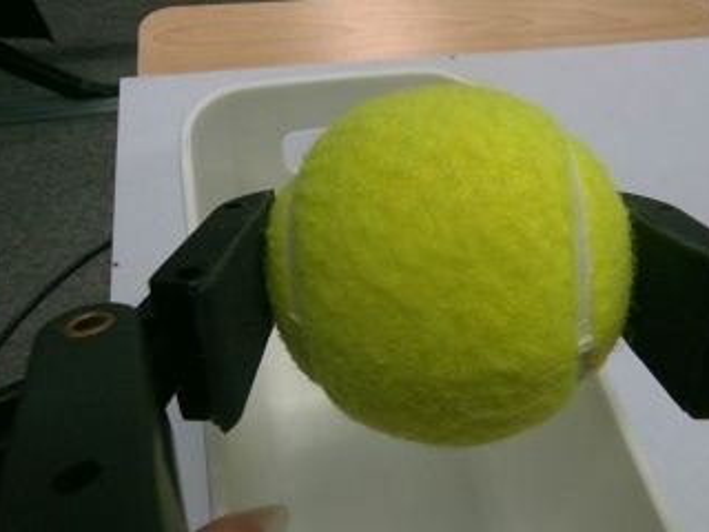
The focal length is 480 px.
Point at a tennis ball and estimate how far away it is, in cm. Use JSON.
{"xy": [450, 247], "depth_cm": 5.7}
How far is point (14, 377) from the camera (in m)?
0.833
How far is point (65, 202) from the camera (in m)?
1.015
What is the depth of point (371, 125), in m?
0.065
